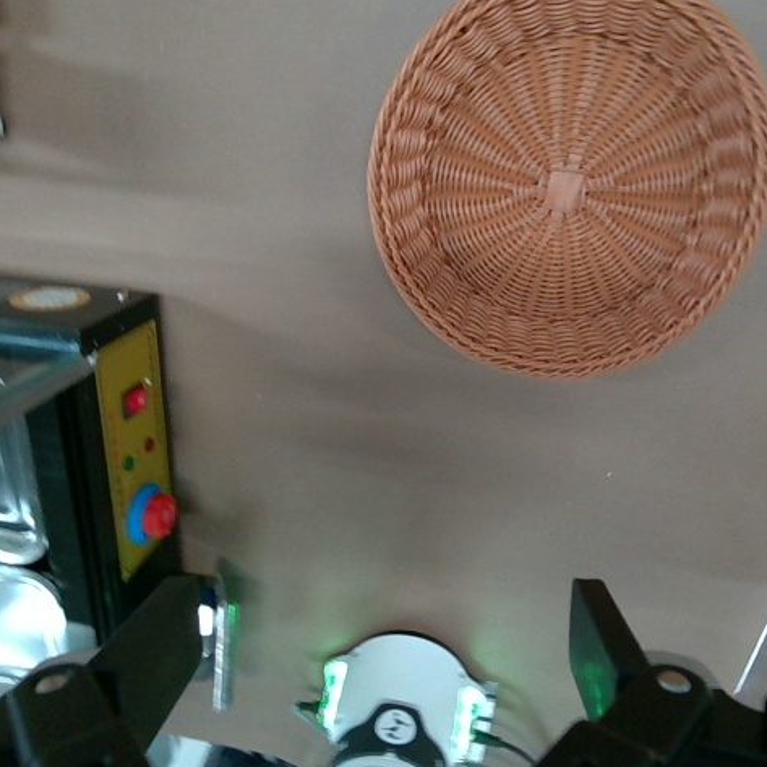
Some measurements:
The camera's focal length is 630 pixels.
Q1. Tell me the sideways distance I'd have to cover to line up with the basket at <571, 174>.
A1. right by 4.7 inches

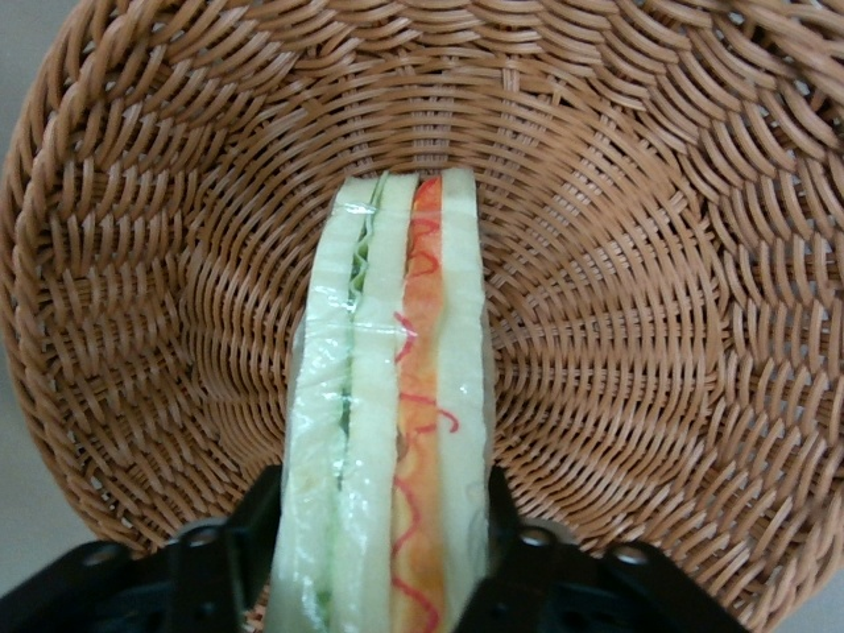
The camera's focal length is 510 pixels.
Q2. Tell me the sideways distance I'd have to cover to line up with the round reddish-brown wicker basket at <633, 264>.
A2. right by 3.5 inches

